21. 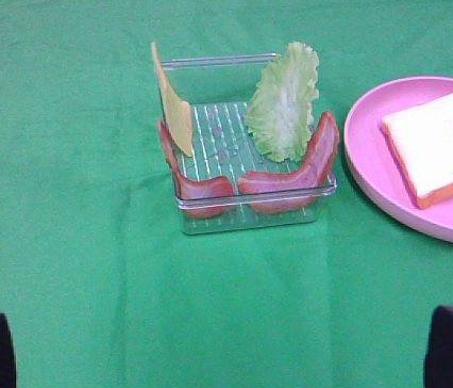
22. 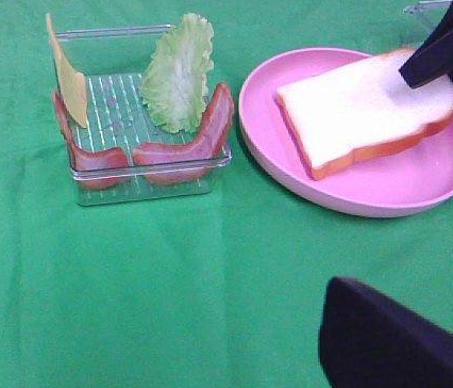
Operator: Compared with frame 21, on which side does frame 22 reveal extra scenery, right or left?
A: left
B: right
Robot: B
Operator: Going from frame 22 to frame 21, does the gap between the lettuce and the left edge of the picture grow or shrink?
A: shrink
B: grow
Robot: B
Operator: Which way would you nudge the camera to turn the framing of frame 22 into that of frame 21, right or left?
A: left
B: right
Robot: A
